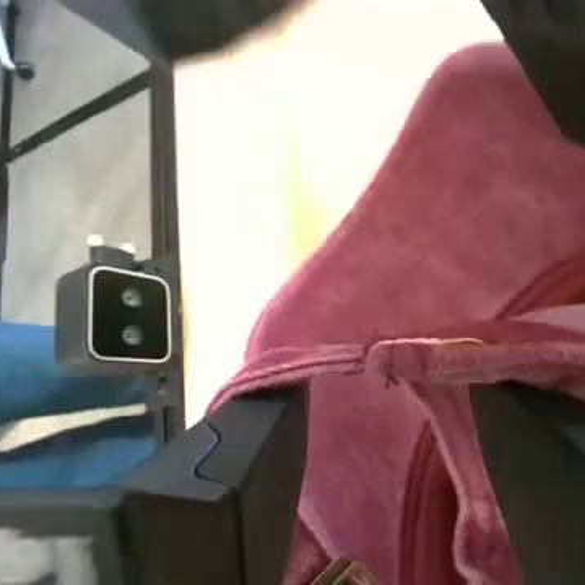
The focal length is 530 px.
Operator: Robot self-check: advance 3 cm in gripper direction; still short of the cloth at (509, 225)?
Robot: yes
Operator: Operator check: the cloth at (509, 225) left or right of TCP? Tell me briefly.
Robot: Right, as far as I can tell.
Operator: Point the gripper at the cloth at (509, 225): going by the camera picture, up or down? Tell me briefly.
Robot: In the picture, up.
